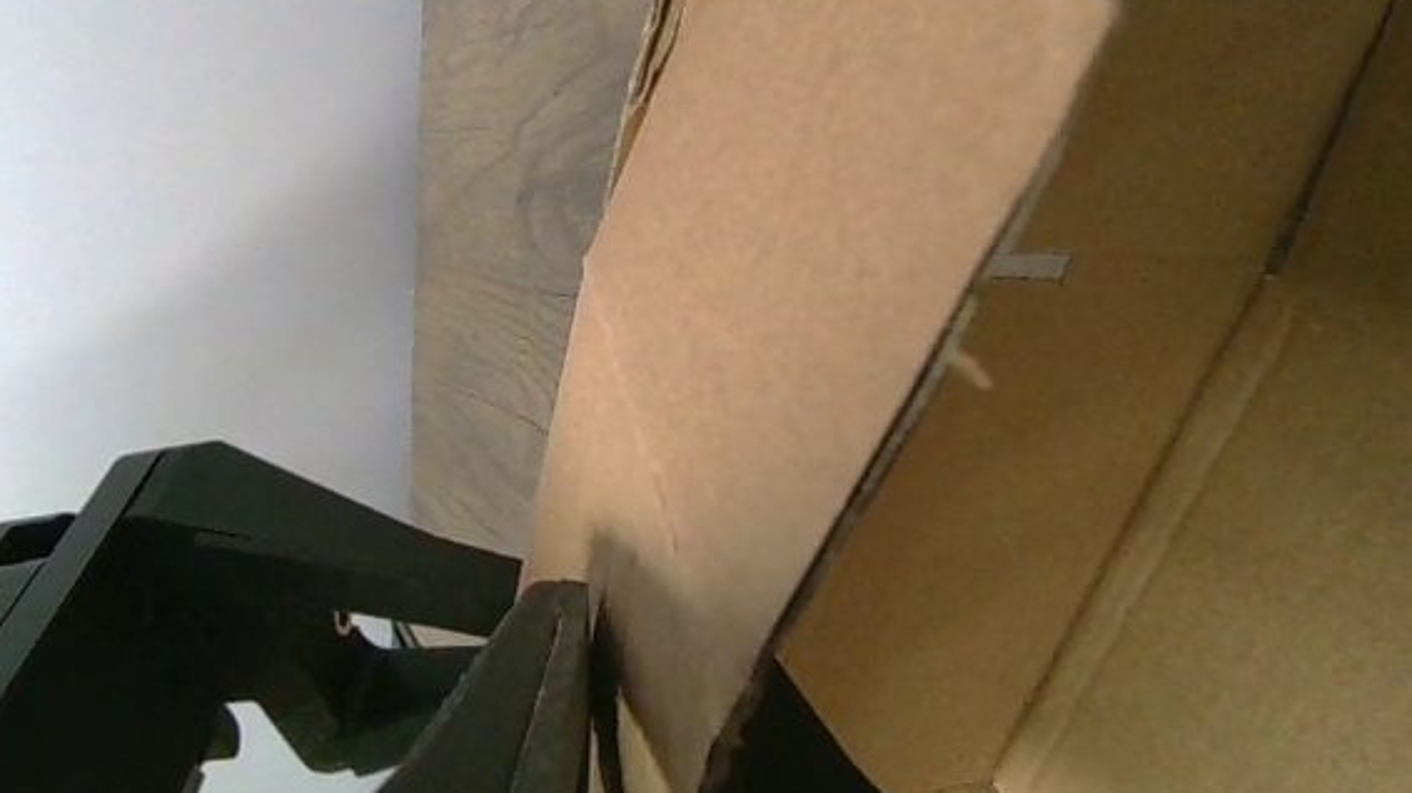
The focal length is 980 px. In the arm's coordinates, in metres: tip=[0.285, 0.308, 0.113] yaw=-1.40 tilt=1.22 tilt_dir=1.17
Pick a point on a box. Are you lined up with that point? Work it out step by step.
Box: pixel (989, 385)
Spot straight below the gripper: (1285, 562)
Gap right in the picture ≈ -0.012 m
Gap up in the picture ≈ 0.024 m
Picture right, in the arm's axes = (cos(yaw), sin(yaw)) = (cos(-1.40), sin(-1.40)) = (0.170, -0.985)
Picture up, in the arm's axes = (-sin(yaw), cos(yaw)) = (0.985, 0.170)
Move = gap right × picture right + gap up × picture up = -0.012 × (0.170, -0.985) + 0.024 × (0.985, 0.170) = (0.022, 0.016) m
Goal = tip + move = (0.285, 0.308) + (0.022, 0.016) = (0.307, 0.324) m
Distance to move = √(0.022² + 0.016²) = 0.027 m
Lined up (within 0.02 m)? 0.027 ≥ 0.02, so no
